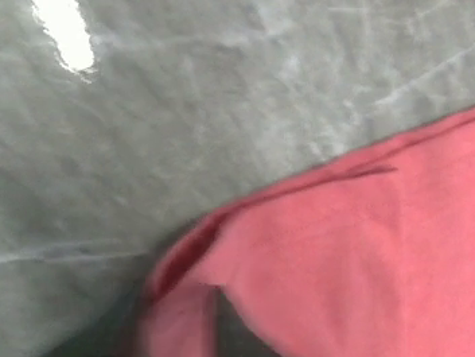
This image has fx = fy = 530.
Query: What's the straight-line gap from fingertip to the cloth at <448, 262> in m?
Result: Roughly 0.148 meters
